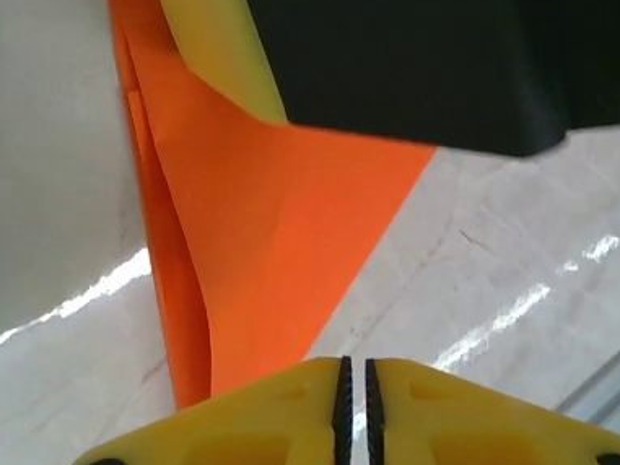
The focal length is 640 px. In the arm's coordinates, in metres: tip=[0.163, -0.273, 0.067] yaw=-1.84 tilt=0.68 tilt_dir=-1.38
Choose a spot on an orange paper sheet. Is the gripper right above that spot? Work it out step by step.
Orange paper sheet: pixel (267, 218)
Spot straight below the gripper: (213, 284)
Gap right in the image ≈ 0.013 m
Gap up in the image ≈ 0.012 m
Image right, in the arm's axes = (cos(yaw), sin(yaw)) = (cos(-1.84), sin(-1.84)) = (-0.266, -0.964)
Image up, in the arm's axes = (-sin(yaw), cos(yaw)) = (0.964, -0.266)
Move = gap right · image right + gap up · image up = 0.013 · (-0.266, -0.964) + 0.012 · (0.964, -0.266) = (0.008, -0.016) m
New position = tip + move = (0.163, -0.273) + (0.008, -0.016) = (0.171, -0.289) m
Distance to move = √(0.008² + (-0.016)²) = 0.018 m
Lined up (within 0.02 m)? 0.018 < 0.02, so yes
